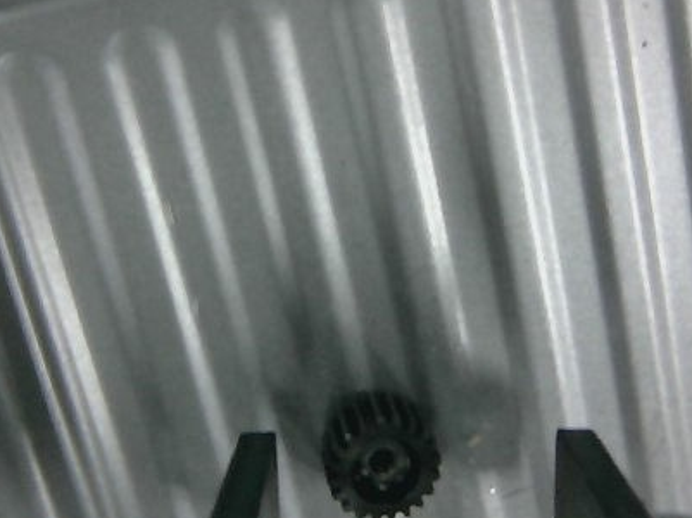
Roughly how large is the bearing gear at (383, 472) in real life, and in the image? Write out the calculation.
True span ≈ 2.3 cm
Edge pixels: (366, 392), (394, 517)
Span in the image = √((394 - 366)² + (517 - 392)²) = 128 px
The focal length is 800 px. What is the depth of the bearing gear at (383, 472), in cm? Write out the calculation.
Depth = focal length · true span / span in the image = 800 · 2.3 / 128 = 14.4 cm
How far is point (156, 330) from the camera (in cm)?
15.2
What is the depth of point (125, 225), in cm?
14.8
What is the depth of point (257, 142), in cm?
14.7
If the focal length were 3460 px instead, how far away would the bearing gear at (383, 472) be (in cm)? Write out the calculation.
Depth = focal length · true span / span in the image = 3460 · 2.3 / 128 = 62.2 cm
